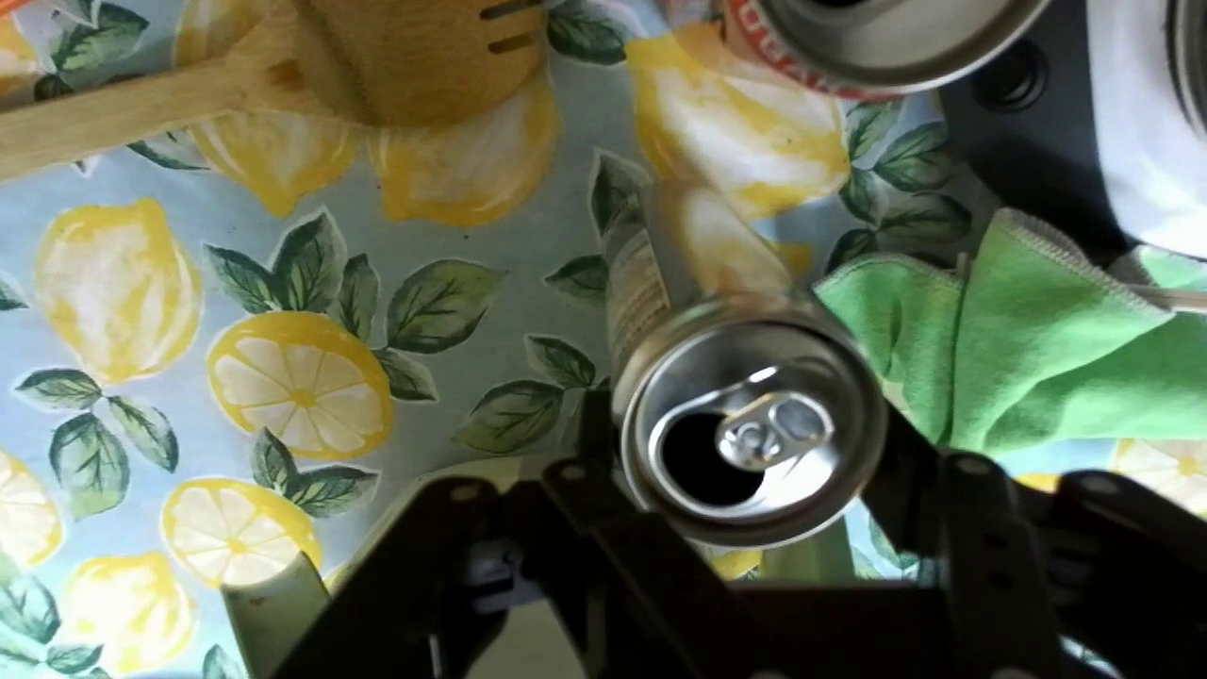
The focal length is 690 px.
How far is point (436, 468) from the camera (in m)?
0.330
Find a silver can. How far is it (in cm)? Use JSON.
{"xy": [748, 404], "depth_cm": 13.4}
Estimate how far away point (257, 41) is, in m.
0.251
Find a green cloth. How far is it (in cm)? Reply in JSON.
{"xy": [1024, 356], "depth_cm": 23.5}
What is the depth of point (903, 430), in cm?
14.1
